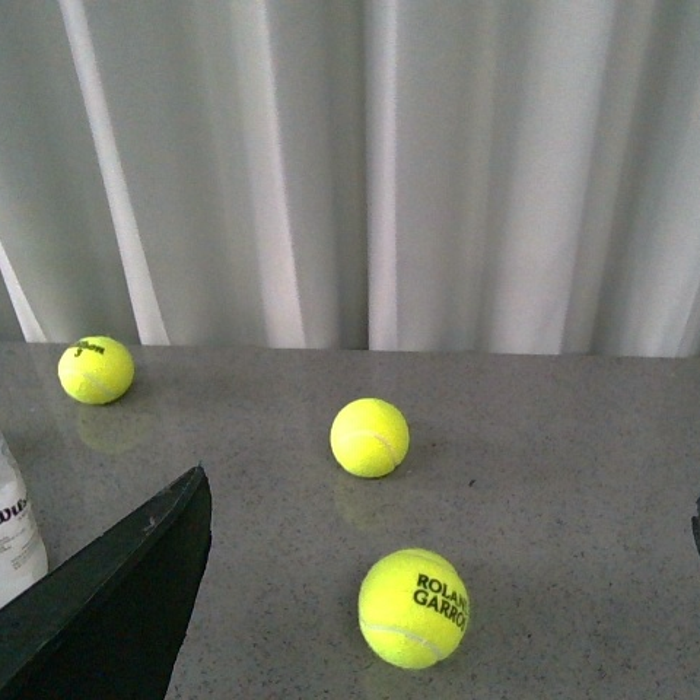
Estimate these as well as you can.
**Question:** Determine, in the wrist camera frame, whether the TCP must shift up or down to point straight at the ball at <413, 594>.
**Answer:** Down

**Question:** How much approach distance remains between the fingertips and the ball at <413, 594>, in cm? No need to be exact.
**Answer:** ~15 centimetres

